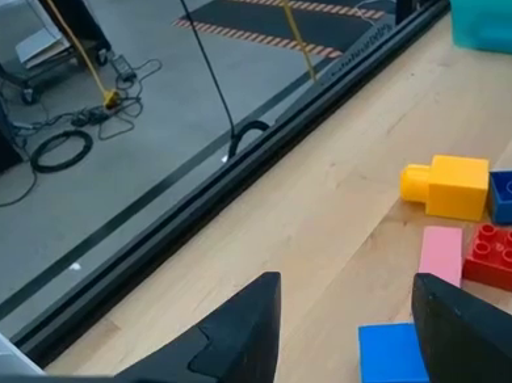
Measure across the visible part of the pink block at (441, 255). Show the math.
Actual size ≈ 2.3 cm
Endpoints: (422, 253), (461, 257)
Apparent size = √((461 - 422)² + (257 - 253)²) = 39 px
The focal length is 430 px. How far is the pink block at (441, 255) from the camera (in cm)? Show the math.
Depth = focal length × actual size / apparent size = 430 × 2.3 / 39 = 25.4 cm
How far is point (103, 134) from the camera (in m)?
2.093
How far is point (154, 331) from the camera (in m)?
0.266
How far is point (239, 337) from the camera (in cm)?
7.1
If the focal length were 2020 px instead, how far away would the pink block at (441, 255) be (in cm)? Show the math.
Depth = focal length × actual size / apparent size = 2020 × 2.3 / 39 = 119.1 cm
